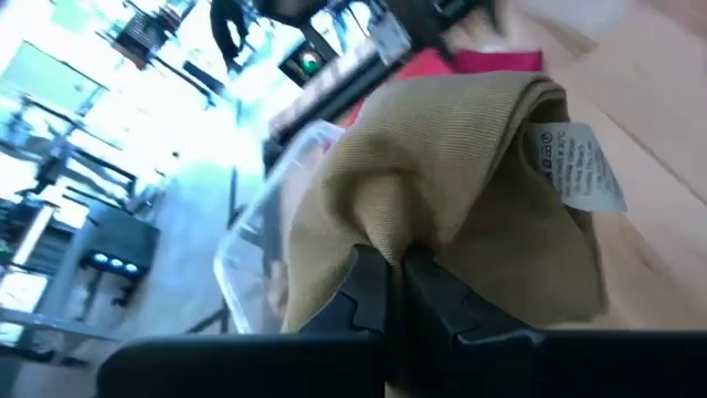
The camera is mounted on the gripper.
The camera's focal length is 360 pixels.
**I'd like the real length of the white tag seen at column 566, row 154, please. Use meters. Round it.**
It's about 0.03 metres long.

